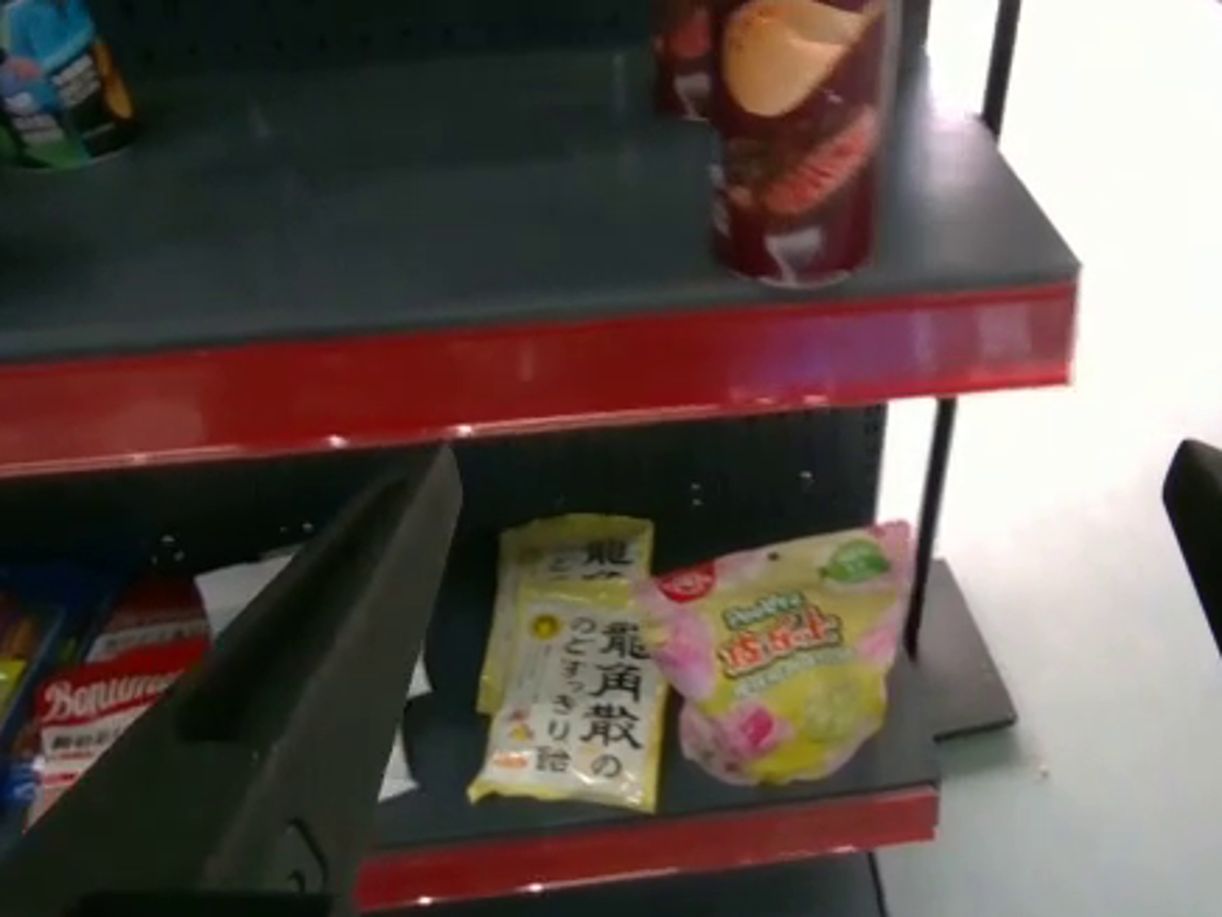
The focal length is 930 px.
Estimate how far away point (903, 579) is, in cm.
58.0
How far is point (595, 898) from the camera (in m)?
0.993
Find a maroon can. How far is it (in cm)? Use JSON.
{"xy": [800, 110], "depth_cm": 30.3}
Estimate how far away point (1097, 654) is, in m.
1.321
